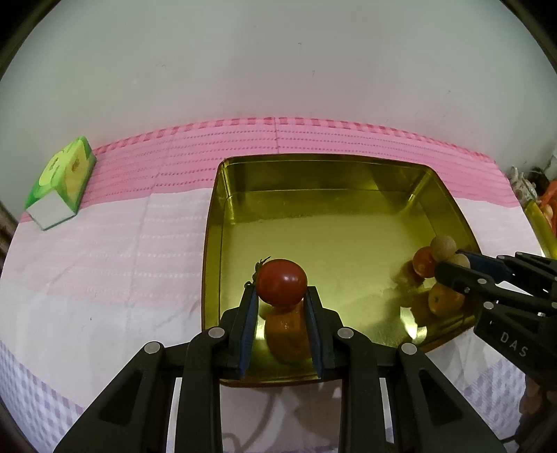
Q: please estimate depth for the orange at (287, 336)
Use mm.
A: About 119 mm
Q: what is distance of the tomato at (282, 281) to the camera
Use mm.
A: About 109 mm
Q: Is pixel (265, 205) more distant from the camera than 100 mm?
A: Yes
Q: Quick one: depth of pixel (258, 226), in mm?
A: About 201 mm
Q: Say how much deeper pixel (135, 156) sits than pixel (291, 410). Use mm.
A: About 146 mm
Q: Give the 3D distance separating the orange at (287, 336) and the tomato at (282, 281). Use mm.
A: About 38 mm
